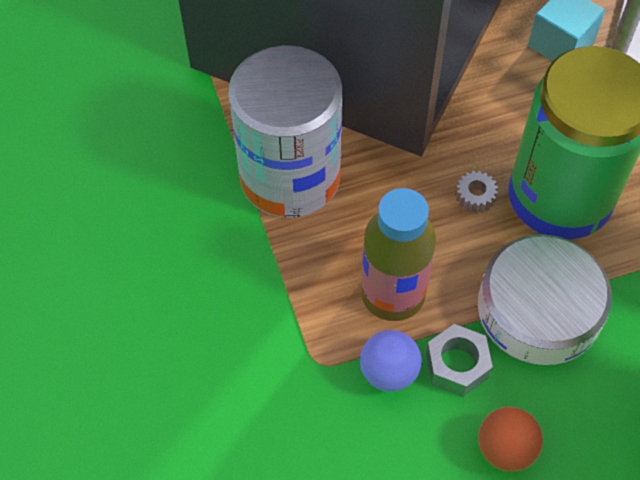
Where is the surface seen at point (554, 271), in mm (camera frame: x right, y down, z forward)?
(156, 21, 688)

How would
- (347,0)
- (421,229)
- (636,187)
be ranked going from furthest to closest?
(636,187), (347,0), (421,229)

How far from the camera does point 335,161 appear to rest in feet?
2.356

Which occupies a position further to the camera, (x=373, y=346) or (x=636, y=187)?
(x=636, y=187)

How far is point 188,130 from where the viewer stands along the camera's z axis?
79.1 cm

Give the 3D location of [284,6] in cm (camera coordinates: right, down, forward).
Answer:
(-2.4, -15.8, 70.2)

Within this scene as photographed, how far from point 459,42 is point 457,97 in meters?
0.044

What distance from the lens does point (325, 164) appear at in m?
0.704

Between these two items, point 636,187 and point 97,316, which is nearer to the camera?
point 97,316

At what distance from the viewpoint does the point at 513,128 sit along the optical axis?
2.586 feet

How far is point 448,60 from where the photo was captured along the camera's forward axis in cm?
80.0

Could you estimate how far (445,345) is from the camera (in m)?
0.686

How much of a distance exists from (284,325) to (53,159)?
22.3cm

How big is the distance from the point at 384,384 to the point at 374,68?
8.55 inches

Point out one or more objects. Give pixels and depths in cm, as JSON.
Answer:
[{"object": "cube", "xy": [565, 26], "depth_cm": 78.7}, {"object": "jar", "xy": [578, 143], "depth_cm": 64.3}]

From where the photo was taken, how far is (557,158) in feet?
2.162

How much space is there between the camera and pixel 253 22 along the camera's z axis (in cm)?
73.3

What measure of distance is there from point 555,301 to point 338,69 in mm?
221
